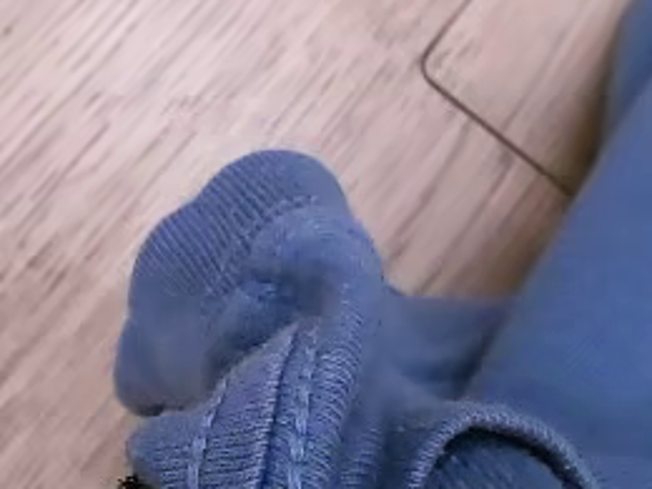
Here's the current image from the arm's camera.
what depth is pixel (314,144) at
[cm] 18.0
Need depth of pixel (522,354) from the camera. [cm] 16.3
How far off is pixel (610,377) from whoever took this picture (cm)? 16.4
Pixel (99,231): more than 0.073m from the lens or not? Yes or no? yes
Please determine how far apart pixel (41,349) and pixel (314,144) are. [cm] 6.7
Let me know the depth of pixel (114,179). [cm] 17.2
